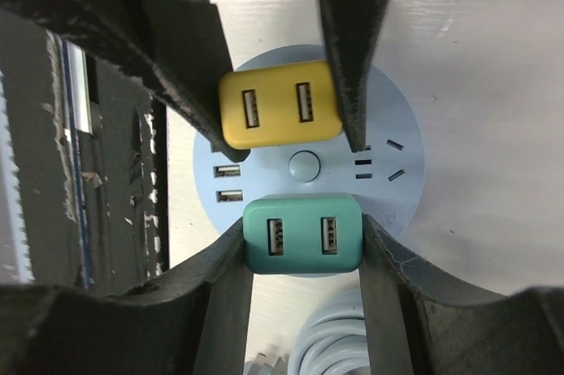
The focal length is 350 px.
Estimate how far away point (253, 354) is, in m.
0.24
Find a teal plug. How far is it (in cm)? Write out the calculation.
Position in the image: (301, 232)
Edges: (243, 235), (362, 233)
Size in the image = sqrt((362 - 243)**2 + (235 - 233)**2) = 119 px
True size ~ 3.9 cm
Distance from the camera = focal length * true size / size in the image = 350 * 3.9 / 119 = 11.5 cm
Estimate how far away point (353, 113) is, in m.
0.11
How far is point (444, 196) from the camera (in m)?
0.18
